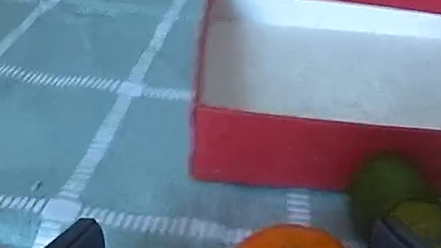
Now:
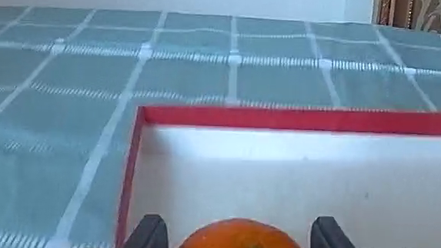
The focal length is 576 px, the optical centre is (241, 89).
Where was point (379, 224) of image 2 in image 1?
out of view
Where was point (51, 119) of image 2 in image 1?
out of view
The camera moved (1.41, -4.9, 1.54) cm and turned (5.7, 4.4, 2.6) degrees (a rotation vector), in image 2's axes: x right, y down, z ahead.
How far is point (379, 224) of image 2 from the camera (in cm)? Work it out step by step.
In image 1: out of view, so can't triangulate
Depth ≈ 30.8 cm
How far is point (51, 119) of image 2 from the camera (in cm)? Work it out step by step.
In image 1: out of view, so can't triangulate
Depth ≈ 41.0 cm
